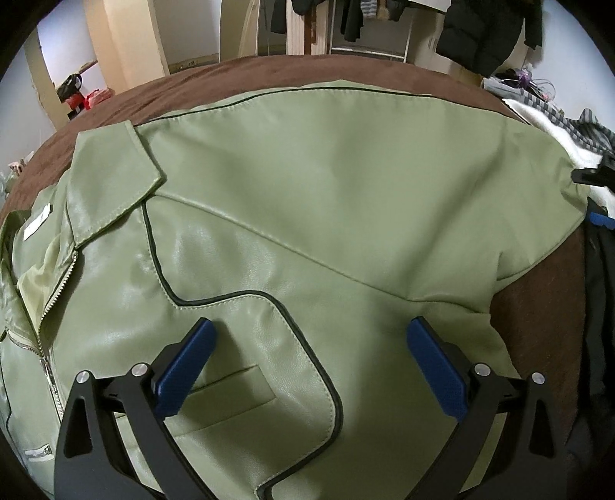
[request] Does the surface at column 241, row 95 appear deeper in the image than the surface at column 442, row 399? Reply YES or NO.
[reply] YES.
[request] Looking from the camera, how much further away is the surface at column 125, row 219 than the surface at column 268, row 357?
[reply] ~21 mm.
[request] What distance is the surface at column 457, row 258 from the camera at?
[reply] ~110 mm.
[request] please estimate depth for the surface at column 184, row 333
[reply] ~94 mm.
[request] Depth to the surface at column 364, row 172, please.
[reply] ~129 mm.
